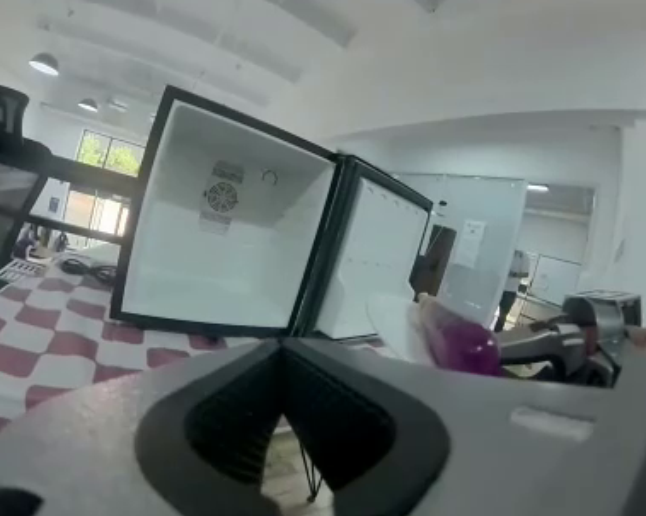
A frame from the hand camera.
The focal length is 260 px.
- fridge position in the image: (224,237)
